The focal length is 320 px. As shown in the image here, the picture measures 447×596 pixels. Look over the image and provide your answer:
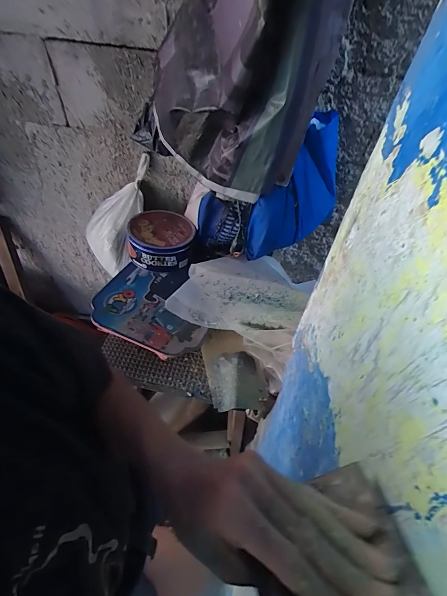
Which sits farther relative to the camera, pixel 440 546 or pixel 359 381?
pixel 359 381

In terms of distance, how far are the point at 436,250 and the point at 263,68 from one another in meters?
0.478

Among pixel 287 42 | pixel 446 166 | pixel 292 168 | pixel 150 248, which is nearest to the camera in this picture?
pixel 446 166

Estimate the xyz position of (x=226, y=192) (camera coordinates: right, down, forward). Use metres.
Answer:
(0.006, -0.248, 0.759)

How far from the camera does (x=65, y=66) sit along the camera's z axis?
32.68 inches

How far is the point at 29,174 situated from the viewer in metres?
1.077

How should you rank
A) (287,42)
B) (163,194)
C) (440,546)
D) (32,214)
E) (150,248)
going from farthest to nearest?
(32,214), (163,194), (150,248), (287,42), (440,546)

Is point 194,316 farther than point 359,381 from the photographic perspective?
Yes

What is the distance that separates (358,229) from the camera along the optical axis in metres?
0.336

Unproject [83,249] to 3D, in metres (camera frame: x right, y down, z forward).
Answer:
(-0.566, -0.196, 1.314)

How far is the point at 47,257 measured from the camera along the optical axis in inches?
54.54

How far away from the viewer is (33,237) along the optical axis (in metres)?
1.298

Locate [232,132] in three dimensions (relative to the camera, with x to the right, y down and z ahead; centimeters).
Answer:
(1.7, -33.3, 65.1)

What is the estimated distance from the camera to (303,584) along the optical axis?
0.169 m

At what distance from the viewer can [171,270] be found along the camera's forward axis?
92.3 centimetres

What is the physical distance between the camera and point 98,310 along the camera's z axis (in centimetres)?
79.4

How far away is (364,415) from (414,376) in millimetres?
74

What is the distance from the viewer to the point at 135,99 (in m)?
0.852

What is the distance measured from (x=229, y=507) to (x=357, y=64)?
87.9 centimetres

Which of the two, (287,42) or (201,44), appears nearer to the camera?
(287,42)

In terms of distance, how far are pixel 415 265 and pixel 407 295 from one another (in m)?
0.021

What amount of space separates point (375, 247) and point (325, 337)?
0.480 feet

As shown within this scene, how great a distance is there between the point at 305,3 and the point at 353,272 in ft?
1.414
